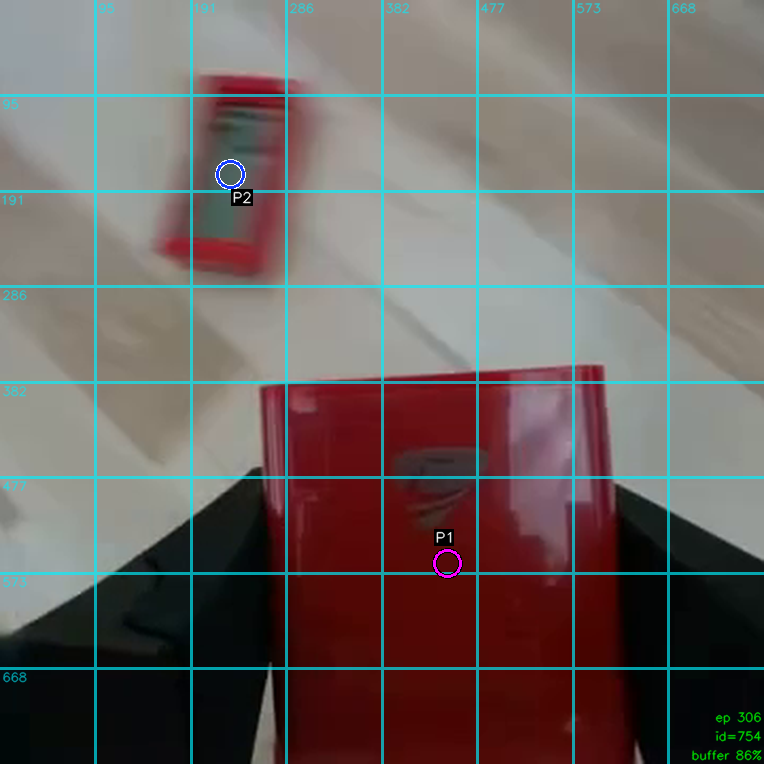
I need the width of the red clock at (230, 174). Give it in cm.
3.4 centimeters
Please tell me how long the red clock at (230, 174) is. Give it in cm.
6.6 centimeters
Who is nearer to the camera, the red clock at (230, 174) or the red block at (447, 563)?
the red block
